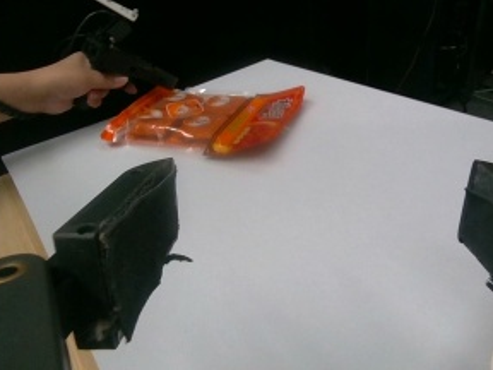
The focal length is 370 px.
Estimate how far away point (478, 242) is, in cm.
9.1
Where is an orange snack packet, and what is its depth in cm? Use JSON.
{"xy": [223, 124], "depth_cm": 51.1}
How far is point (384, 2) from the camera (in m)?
1.426
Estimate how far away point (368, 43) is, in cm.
152.0
